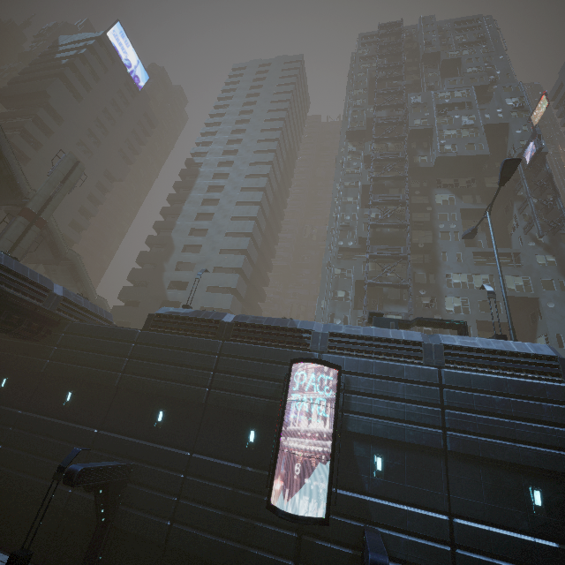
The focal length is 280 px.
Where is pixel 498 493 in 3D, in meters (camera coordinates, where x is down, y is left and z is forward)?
(8.72, -8.91, 11.66)

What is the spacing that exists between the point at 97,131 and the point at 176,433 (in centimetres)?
5610

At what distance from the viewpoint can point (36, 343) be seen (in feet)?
66.3

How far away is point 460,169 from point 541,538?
38.7m

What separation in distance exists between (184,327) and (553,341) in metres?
32.7

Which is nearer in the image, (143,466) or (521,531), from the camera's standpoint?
(521,531)

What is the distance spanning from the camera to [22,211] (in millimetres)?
27109

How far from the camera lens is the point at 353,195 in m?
39.9

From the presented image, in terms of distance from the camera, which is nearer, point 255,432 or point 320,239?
point 255,432

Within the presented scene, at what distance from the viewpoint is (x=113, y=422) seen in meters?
16.3

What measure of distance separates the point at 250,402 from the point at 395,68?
196ft

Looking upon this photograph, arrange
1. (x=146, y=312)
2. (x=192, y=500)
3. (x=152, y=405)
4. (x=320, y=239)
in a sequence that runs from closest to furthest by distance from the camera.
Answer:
1. (x=192, y=500)
2. (x=152, y=405)
3. (x=146, y=312)
4. (x=320, y=239)

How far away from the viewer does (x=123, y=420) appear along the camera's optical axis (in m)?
16.2

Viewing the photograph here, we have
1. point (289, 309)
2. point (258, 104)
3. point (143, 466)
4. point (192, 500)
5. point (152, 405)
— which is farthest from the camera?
point (289, 309)

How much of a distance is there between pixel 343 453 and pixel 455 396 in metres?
5.93

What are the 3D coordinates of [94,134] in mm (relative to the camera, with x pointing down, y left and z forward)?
(-25959, 33088, 49594)

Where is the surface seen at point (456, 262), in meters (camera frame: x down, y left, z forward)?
(-2.25, -19.72, 31.95)

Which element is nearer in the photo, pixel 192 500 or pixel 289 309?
pixel 192 500

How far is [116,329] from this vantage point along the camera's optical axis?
755 inches

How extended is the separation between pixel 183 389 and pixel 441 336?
14.9m

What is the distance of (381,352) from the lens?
15.5 m

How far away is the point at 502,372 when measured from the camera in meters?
13.9

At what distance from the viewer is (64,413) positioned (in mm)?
17172
